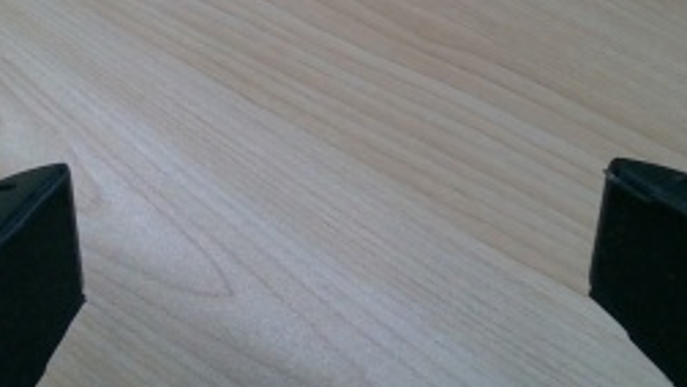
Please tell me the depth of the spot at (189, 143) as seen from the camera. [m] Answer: 0.161 meters.
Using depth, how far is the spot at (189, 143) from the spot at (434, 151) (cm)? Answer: 7.3 centimeters.
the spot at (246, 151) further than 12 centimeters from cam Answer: Yes.
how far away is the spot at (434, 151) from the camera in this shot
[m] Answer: 0.181 meters.
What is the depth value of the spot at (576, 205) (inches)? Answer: 7.2 inches.
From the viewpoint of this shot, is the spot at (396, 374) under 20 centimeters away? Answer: Yes.
